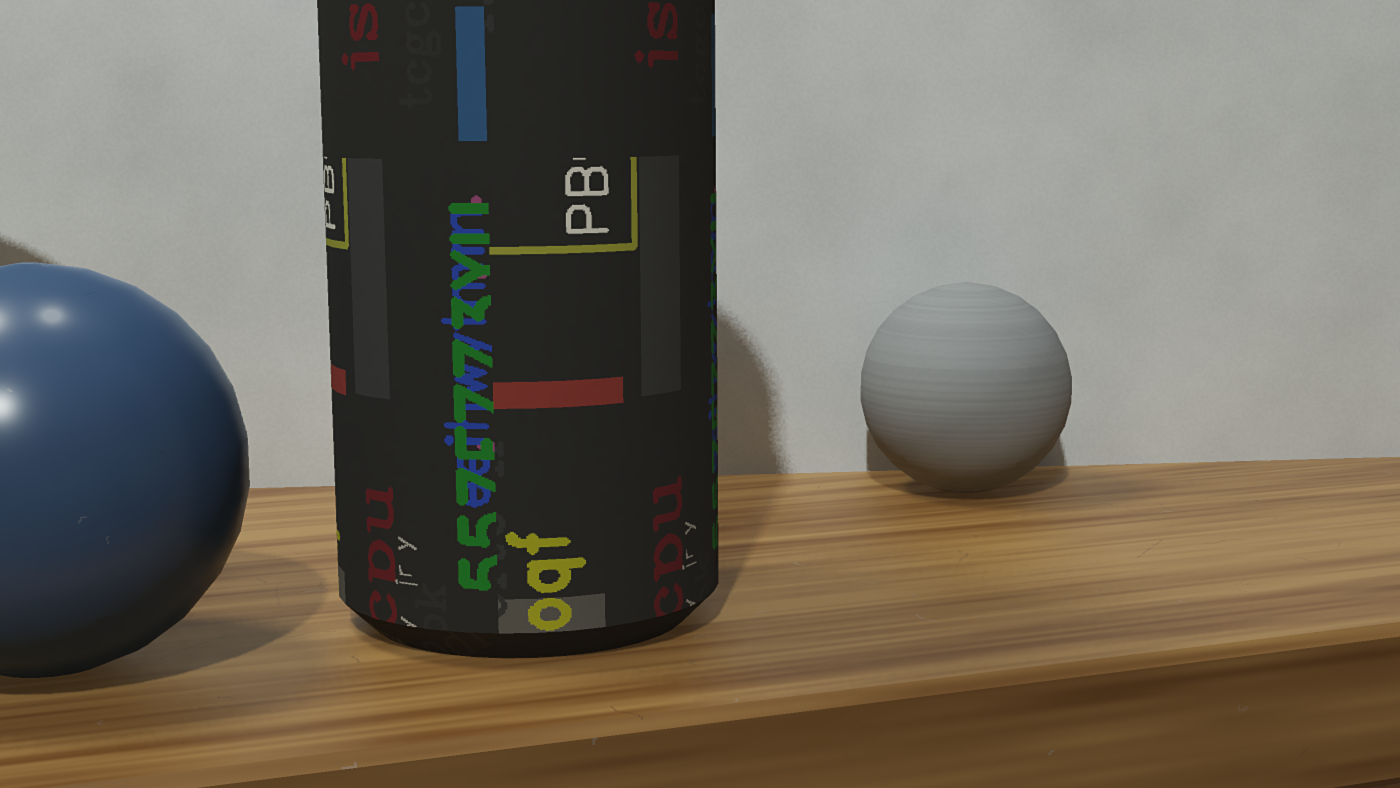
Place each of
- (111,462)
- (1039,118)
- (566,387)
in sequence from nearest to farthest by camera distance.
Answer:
(111,462) → (566,387) → (1039,118)

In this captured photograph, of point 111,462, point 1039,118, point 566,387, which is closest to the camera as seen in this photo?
point 111,462

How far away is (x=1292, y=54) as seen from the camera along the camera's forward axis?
472 millimetres

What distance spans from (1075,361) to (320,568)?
0.661 ft

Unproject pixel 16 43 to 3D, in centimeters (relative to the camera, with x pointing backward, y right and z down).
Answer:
(-44.0, -15.9, -8.1)

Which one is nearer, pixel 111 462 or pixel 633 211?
pixel 111 462

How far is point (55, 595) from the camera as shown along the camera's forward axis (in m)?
0.28

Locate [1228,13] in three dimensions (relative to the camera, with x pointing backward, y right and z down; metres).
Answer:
(-0.468, 0.131, -0.094)

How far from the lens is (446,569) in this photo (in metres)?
0.31

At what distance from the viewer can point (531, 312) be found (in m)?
0.30

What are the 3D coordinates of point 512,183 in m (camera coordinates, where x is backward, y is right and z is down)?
(-0.299, -0.030, -0.033)

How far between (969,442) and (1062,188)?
0.08m

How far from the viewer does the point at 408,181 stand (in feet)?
0.99

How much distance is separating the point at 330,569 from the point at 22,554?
105mm

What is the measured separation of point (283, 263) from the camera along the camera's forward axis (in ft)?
1.49

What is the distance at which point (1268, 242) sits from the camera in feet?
1.57

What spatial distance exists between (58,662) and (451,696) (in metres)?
0.06

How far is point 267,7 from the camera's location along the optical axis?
444mm

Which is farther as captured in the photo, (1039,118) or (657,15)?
(1039,118)

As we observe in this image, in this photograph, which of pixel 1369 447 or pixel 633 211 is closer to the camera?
pixel 633 211

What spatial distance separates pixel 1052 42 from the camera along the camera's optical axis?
465mm

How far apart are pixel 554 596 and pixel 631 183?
68 mm
